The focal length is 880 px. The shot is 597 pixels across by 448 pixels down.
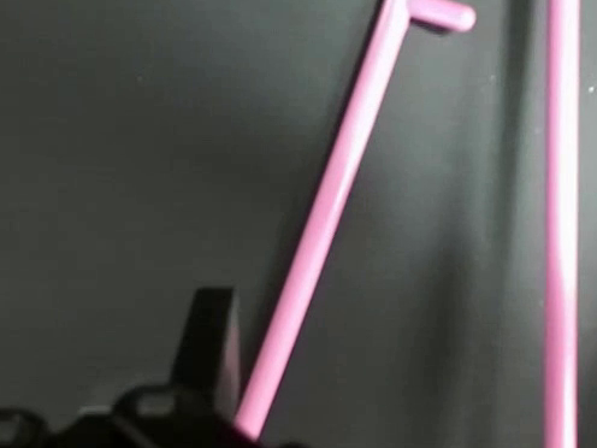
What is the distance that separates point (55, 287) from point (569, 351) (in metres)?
0.128

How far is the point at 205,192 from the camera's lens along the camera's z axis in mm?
220

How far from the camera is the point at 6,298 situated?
22.1cm

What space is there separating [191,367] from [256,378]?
10.0 centimetres

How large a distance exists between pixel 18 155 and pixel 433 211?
0.340 ft

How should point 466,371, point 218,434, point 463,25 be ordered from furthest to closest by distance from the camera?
point 466,371 > point 463,25 > point 218,434

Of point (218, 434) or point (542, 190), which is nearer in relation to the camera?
point (218, 434)

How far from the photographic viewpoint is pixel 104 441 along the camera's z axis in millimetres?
114

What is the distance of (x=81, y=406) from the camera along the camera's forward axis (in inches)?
8.94

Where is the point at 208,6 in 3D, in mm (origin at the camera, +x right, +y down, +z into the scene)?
(-21, -52, 212)

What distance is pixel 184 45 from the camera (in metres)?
0.213

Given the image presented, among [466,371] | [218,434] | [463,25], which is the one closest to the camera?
[218,434]

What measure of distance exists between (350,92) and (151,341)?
3.17 inches

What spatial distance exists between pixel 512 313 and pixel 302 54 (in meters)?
0.087

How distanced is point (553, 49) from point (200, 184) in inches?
3.59

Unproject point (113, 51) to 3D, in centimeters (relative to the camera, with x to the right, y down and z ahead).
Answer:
(-4.4, -4.1, 21.2)

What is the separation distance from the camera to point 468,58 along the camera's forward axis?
0.218 metres

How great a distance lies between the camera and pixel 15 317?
0.222 metres

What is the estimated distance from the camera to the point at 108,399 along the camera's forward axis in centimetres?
22.7

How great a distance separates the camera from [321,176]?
221mm

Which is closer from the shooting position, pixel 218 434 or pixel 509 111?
pixel 218 434

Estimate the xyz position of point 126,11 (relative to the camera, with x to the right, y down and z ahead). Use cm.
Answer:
(-4.1, -5.1, 21.1)
